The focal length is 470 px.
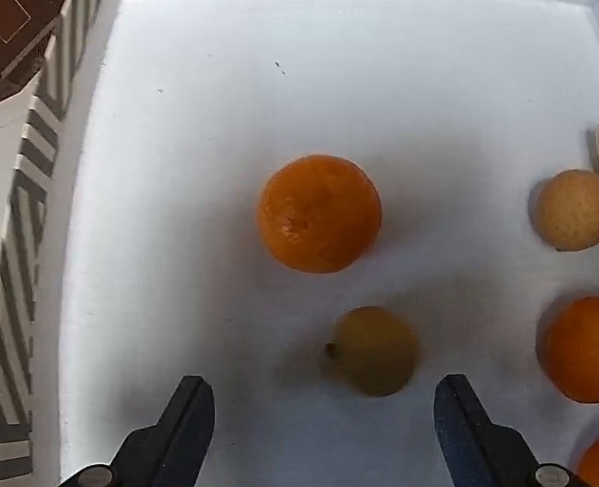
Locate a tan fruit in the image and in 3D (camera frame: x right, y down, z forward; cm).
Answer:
(573, 209), at (8.1, -1.1, 12.4)

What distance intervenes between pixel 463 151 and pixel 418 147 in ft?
0.052

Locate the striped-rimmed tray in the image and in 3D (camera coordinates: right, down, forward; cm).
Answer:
[43,188], at (-8.0, -1.8, 13.1)

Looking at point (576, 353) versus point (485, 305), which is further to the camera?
point (485, 305)

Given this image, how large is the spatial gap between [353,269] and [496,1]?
0.136 metres

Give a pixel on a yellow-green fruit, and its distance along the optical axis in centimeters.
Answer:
(374,350), 12.4 centimeters

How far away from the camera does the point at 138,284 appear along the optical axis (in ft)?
0.470

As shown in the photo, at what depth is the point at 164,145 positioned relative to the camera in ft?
0.515

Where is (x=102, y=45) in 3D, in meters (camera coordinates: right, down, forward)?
(-0.079, -0.079, 0.165)

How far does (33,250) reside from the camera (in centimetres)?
12.5

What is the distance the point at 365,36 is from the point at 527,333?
0.122m

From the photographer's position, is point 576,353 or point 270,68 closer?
point 576,353

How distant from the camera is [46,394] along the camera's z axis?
4.91 inches

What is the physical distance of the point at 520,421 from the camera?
0.126m

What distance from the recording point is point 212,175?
153mm

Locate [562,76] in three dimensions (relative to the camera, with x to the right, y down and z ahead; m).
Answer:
(0.105, -0.068, 0.160)

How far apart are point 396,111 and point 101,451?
0.149 m

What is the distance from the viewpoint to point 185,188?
0.152 meters

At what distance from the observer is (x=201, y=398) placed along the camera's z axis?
109 mm

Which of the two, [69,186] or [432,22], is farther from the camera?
[432,22]

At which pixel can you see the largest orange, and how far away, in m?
(318, 213), 0.118 m
